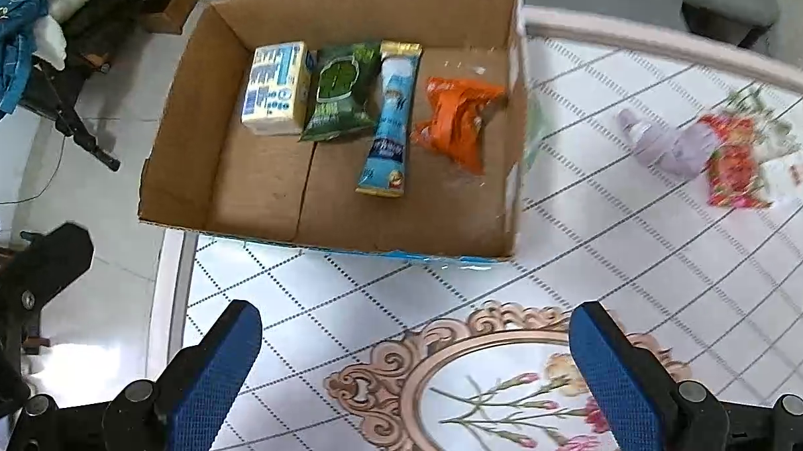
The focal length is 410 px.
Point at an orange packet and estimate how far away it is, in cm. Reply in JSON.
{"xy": [457, 120], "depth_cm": 36.9}
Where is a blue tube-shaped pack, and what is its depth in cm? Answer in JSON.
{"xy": [392, 120], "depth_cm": 40.0}
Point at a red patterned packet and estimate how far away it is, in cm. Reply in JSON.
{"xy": [739, 160], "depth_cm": 34.3}
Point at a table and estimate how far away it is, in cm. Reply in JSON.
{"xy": [649, 246], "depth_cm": 36.4}
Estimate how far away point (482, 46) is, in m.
0.432
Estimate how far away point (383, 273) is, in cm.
39.6
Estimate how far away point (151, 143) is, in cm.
136.5
